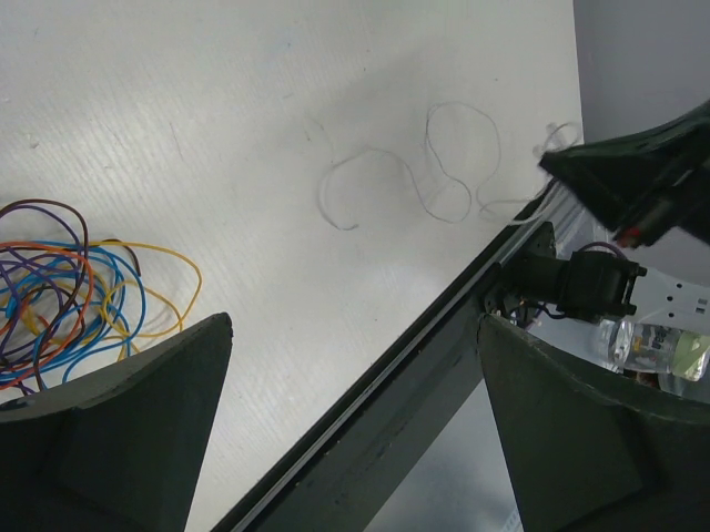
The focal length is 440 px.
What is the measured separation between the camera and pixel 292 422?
1.281ft

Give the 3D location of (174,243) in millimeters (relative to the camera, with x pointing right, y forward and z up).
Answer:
(-123, 292, 20)

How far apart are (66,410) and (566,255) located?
2.497 ft

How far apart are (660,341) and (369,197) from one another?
773mm

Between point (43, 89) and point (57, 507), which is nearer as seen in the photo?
point (57, 507)

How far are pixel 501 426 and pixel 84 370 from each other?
25.4cm

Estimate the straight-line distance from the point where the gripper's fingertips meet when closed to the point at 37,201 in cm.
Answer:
18.0

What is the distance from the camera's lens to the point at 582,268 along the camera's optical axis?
52.5cm

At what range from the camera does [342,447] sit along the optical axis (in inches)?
17.18

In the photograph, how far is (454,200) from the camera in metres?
0.49

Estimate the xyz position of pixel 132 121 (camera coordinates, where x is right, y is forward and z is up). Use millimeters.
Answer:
(-137, 263, 92)

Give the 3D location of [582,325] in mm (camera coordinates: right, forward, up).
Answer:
(430, 824, -100)

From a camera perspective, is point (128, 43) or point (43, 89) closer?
point (43, 89)

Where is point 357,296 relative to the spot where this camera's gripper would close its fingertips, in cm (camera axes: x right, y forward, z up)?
(0.2, 26.9, -0.5)

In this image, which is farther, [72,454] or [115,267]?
[115,267]

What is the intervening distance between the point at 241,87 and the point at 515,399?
0.28 meters

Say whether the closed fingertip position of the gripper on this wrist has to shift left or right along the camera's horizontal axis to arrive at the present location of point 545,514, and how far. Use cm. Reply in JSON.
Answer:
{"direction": "right", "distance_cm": 4.4}

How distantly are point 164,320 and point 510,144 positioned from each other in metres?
0.46

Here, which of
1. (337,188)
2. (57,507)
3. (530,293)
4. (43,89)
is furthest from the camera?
(530,293)

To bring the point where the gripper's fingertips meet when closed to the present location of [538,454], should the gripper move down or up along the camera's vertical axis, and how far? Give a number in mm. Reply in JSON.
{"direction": "down", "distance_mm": 25}

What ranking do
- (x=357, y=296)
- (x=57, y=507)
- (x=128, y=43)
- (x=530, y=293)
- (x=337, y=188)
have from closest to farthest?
(x=57, y=507)
(x=128, y=43)
(x=337, y=188)
(x=357, y=296)
(x=530, y=293)

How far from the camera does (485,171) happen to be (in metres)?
0.53

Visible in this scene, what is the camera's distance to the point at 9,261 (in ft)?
0.69

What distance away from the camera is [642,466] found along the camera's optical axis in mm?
63

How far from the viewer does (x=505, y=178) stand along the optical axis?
1.829 feet

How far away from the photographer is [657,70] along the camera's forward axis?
2.055 ft

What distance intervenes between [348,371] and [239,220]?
0.624 ft
